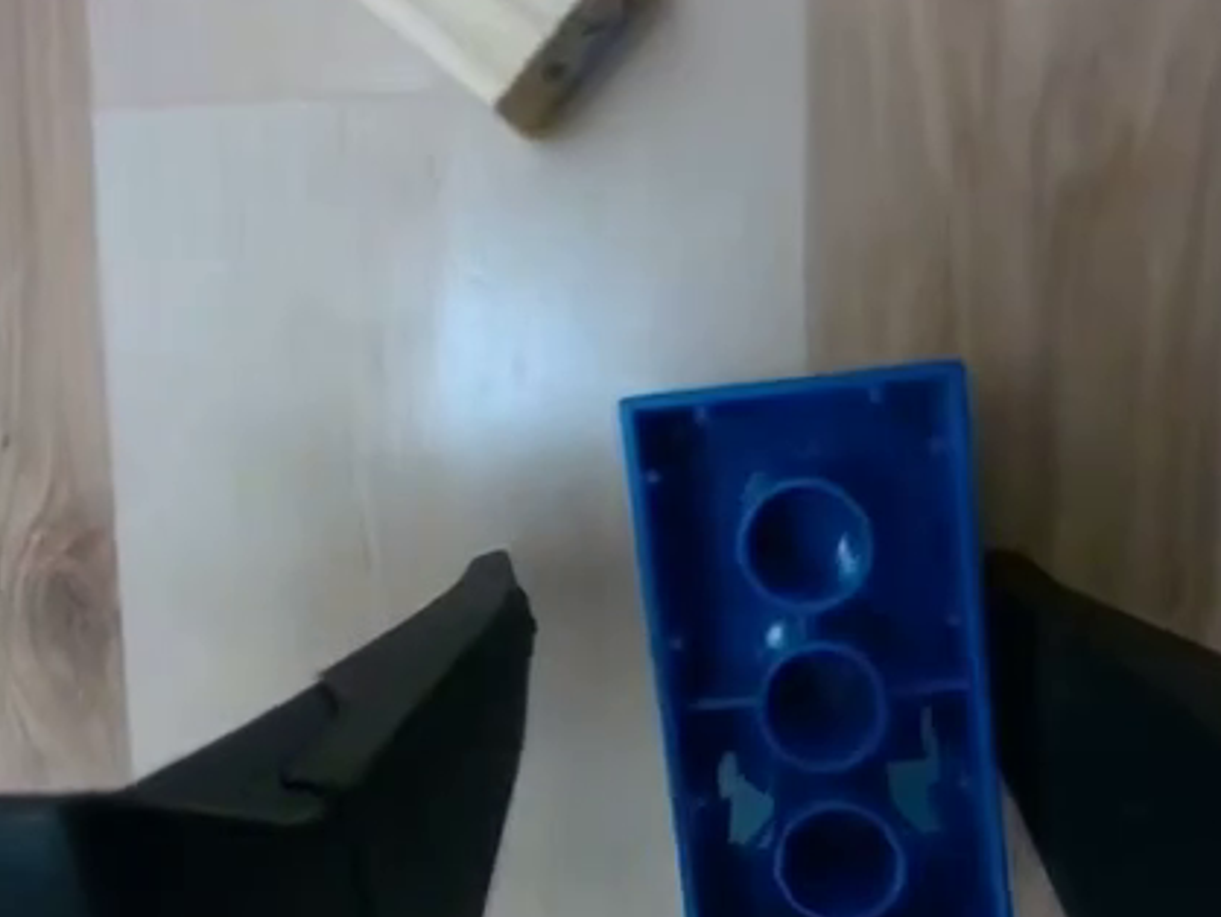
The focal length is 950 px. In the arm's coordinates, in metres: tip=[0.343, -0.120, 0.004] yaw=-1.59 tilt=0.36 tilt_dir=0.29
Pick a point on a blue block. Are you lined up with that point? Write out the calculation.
Blue block: at (822, 676)
Going straight down, the gripper lands at: (747, 608)
Error right in the picture ≈ 0.008 m
Error up in the picture ≈ -0.002 m
Picture right, in the arm's axes = (cos(yaw), sin(yaw)) = (cos(-1.59), sin(-1.59)) = (-0.019, -1.000)
Picture up, in the arm's axes = (-sin(yaw), cos(yaw)) = (1.000, -0.019)
Move = error right × picture right + error up × picture up = 0.008 × (-0.019, -1.000) + (-0.002) × (1.000, -0.019) = (-0.002, -0.008) m
Goal = tip + move = (0.343, -0.120) + (-0.002, -0.008) = (0.341, -0.128) m
Distance to move = √((-0.002)² + (-0.008)²) = 0.008 m
Lined up (within 0.02 m)? 0.008 < 0.02, so yes
